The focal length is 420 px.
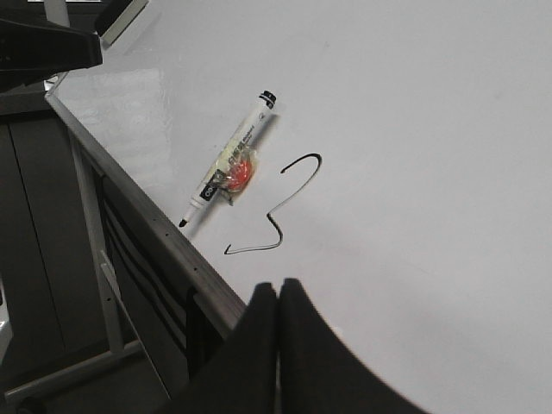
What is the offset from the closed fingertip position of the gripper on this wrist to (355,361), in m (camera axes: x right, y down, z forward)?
(0.011, -0.003, -0.042)

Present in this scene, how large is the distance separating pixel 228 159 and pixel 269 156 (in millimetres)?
35

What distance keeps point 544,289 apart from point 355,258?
98mm

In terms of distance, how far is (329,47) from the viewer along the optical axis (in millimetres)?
367

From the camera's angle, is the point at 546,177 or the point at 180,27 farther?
the point at 180,27

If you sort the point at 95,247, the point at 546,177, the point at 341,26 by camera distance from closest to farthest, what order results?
the point at 546,177, the point at 341,26, the point at 95,247

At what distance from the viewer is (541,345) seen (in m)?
0.19

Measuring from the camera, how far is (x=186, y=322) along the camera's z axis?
0.34 meters

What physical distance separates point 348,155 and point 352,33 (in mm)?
125

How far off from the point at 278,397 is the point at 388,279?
0.15m

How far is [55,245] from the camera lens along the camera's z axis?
88.3 cm

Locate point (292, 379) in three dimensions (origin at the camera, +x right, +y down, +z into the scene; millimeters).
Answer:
(3, 31, 73)

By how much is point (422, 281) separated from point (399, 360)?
0.04 meters

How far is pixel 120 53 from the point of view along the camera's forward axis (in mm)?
667

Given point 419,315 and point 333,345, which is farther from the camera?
point 419,315

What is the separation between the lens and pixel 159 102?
1.676 ft

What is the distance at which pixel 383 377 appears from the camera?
0.22 metres

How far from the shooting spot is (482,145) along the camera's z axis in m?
0.25

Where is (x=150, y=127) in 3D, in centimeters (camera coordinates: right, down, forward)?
(-14.3, -8.1, 49.6)

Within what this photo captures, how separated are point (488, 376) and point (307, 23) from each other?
32.7 centimetres

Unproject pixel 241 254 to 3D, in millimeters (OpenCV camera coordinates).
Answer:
(-24, 43, 317)

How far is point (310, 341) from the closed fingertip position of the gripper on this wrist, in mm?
37

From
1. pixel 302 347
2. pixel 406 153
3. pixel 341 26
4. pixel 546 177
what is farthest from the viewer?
pixel 341 26

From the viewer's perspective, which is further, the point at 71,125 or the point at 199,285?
the point at 71,125

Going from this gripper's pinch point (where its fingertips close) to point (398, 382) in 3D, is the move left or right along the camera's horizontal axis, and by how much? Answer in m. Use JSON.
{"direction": "right", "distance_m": 0.060}

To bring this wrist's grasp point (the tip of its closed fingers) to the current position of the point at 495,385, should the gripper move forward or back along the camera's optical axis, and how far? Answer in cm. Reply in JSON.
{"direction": "forward", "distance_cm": 7.8}

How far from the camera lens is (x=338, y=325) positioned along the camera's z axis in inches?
9.81
